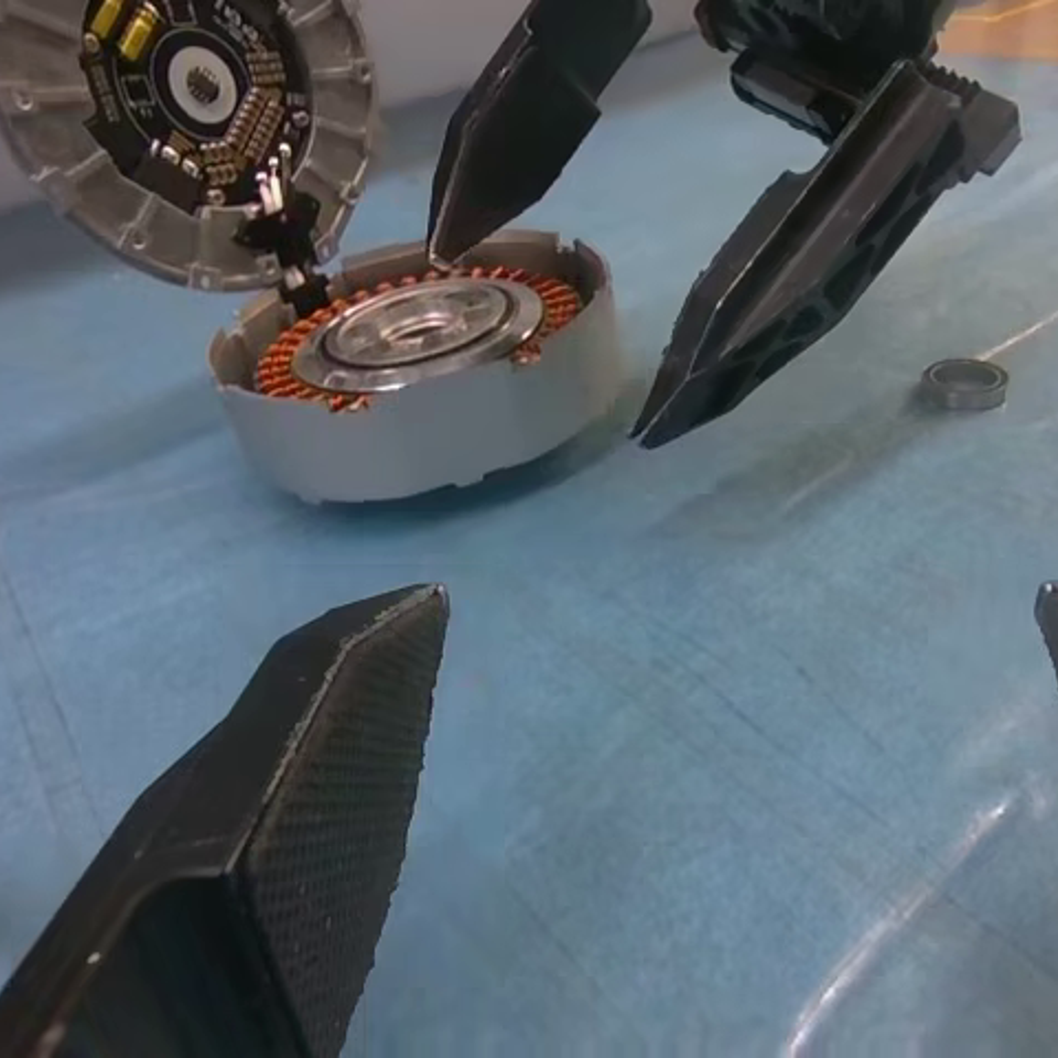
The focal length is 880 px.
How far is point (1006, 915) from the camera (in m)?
0.109
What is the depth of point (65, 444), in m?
0.248
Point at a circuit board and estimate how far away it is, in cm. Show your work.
Pixel: (197, 82)
Endpoints: (95, 106), (309, 106)
Span in the image = 309 - 95 = 214 px
True span ~ 5.0 cm
Depth = focal length * true span / span in the image = 880 * 5.0 / 214 = 20.6 cm
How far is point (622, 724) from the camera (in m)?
0.140
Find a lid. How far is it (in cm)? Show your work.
Pixel: (164, 120)
Endpoints: (9, 145), (369, 145)
Span in the image = 369 - 9 = 360 px
True span ~ 8.5 cm
Depth = focal length * true span / span in the image = 880 * 8.5 / 360 = 20.8 cm
